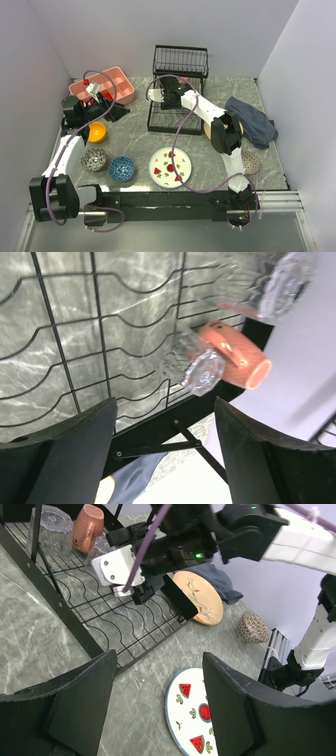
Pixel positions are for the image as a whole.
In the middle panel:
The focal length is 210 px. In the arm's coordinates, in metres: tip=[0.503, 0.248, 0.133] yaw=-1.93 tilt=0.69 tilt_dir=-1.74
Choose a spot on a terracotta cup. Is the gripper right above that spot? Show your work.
Terracotta cup: at (237, 355)
Going straight down, the gripper lands at: (99, 337)
Offset right in the picture ≈ 0.117 m
Offset up in the picture ≈ -0.028 m
Picture right, in the arm's axes = (cos(yaw), sin(yaw)) = (cos(-1.93), sin(-1.93)) = (-0.352, -0.936)
Picture up, in the arm's axes = (-sin(yaw), cos(yaw)) = (0.936, -0.352)
Move = offset right · picture right + offset up · picture up = 0.117 · (-0.352, -0.936) + (-0.028) · (0.936, -0.352) = (-0.067, -0.100) m
New position = tip + move = (0.503, 0.248) + (-0.067, -0.100) = (0.436, 0.148) m
Distance to move = √((-0.067)² + (-0.100)²) = 0.120 m
Lined up (within 0.02 m)? 0.120 ≥ 0.02, so no
